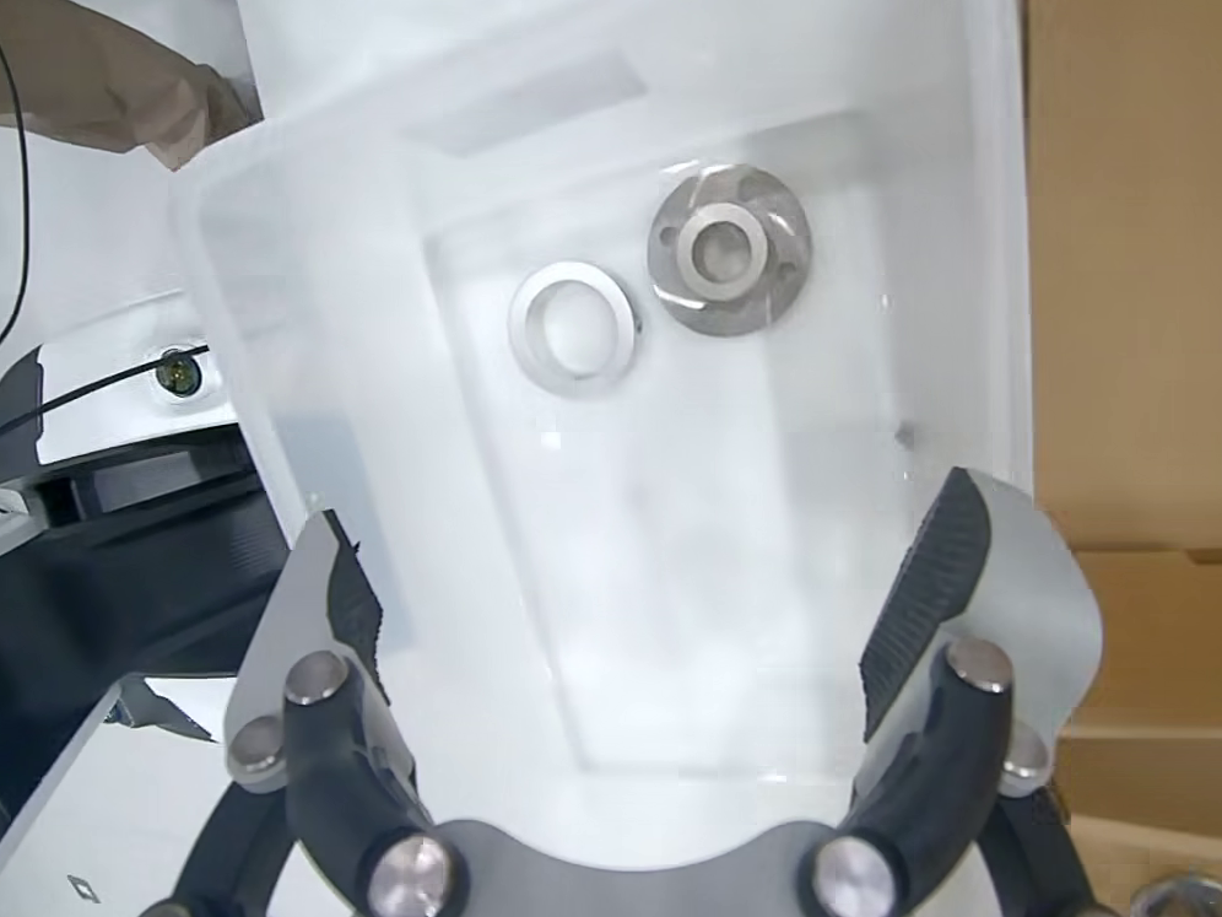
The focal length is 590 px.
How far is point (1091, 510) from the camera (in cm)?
21.2
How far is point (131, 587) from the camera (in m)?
0.583
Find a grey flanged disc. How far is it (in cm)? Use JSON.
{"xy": [730, 251], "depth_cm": 21.3}
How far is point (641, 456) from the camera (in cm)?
24.7
